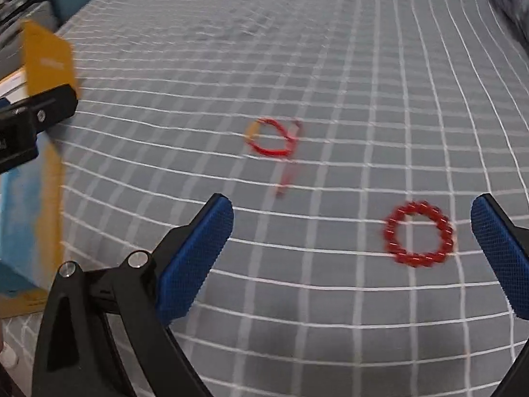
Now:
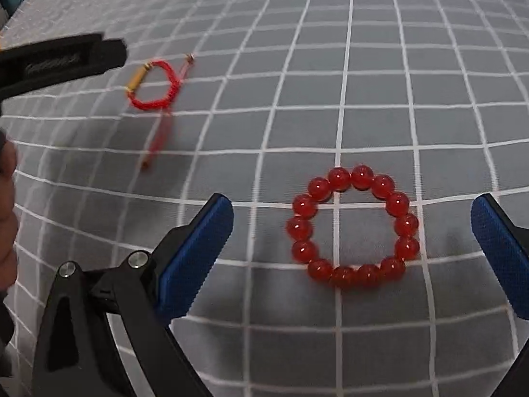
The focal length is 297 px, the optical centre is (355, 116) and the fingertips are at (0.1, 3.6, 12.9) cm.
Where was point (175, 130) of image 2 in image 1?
[299, 172]
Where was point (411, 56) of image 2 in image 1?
[447, 137]
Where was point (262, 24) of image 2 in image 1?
[346, 103]
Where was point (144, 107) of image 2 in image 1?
[266, 153]
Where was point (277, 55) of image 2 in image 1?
[362, 128]
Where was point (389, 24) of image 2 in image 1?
[432, 112]
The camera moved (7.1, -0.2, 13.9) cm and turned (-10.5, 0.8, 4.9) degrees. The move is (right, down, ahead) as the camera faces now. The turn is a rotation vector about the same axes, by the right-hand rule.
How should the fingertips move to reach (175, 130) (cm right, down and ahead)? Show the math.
In image 1: (299, 172)
Lens distortion: too large to triangulate
Depth by eye ≈ 19.7 cm
Right of the camera ≈ -13.8 cm
Down from the camera ≈ 1.1 cm
From the fingertips = (right, down, depth) - fingertips = (-13.8, 1.1, 19.7) - (0.1, 3.6, 12.9) = (-13.9, -2.5, 6.8) cm
Between the fingers? no
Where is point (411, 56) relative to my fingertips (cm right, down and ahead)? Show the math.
In image 1: (447, 137)
Lens distortion: too large to triangulate
Depth by eye ≈ 25.2 cm
Right of the camera = (x - centre x) × depth / focal length = (411 - 355) × 25.2 / 297 = 4.8 cm
Down from the camera = (y - centre y) × depth / focal length = (56 - 116) × 25.2 / 297 = -5.1 cm
From the fingertips = (right, down, depth) - fingertips = (4.8, -5.1, 25.2) - (0.1, 3.6, 12.9) = (4.7, -8.7, 12.3) cm
Between the fingers? no
